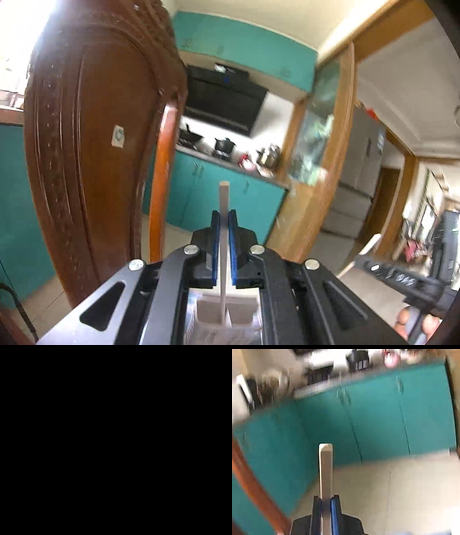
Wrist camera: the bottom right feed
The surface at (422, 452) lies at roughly 1.600 m from the camera.
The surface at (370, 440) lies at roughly 1.656 m from the camera.
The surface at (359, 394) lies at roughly 1.524 m from the camera.
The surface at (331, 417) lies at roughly 1.650 m from the camera.
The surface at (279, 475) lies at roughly 1.321 m from the camera.
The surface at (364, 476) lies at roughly 1.646 m from the camera.
